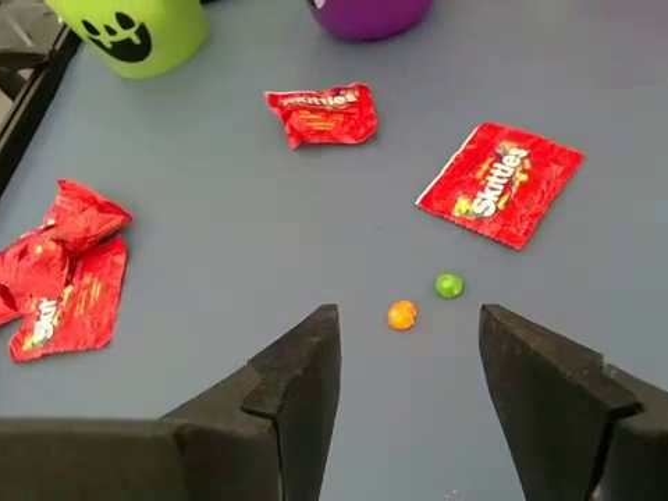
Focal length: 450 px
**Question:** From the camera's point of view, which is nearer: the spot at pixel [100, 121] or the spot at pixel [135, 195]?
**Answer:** The spot at pixel [135, 195]

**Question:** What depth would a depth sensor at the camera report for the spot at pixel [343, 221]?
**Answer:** About 29.7 centimetres

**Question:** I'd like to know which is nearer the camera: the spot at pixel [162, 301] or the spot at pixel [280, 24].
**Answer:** The spot at pixel [162, 301]

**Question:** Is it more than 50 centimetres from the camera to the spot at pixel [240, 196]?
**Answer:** No

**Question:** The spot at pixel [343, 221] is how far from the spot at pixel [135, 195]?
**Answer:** About 18.0 centimetres

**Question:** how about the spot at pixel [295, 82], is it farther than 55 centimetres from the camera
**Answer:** No

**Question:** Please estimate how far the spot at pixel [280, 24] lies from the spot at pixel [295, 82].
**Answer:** About 10.4 centimetres

